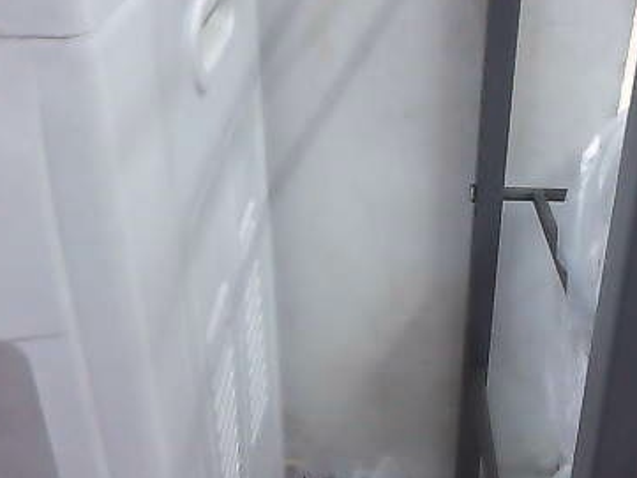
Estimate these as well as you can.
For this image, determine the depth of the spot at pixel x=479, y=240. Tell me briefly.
Roughly 56.7 cm from the viewpoint.
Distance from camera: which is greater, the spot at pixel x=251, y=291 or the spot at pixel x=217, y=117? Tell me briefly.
The spot at pixel x=251, y=291, by depth.
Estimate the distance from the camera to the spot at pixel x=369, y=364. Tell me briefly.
About 66.6 cm.
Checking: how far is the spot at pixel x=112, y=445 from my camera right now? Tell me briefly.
About 30.9 cm.
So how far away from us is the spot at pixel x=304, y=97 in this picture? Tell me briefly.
About 54.6 cm.
